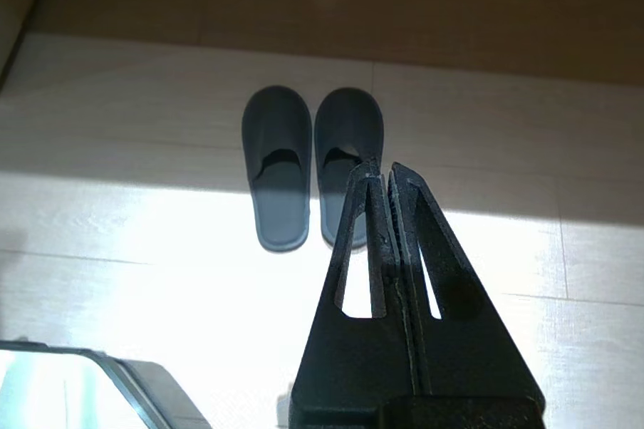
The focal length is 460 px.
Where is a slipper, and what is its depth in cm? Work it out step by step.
Location: (276, 131)
Edge pixels: (246, 169), (310, 169)
Size in the image = 310 - 246 = 64 px
Actual size ≈ 9.8 cm
Depth = focal length × actual size / size in the image = 460 × 9.8 / 64 = 70.4 cm
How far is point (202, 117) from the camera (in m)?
0.751
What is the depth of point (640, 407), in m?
0.616
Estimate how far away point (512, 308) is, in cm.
65.7
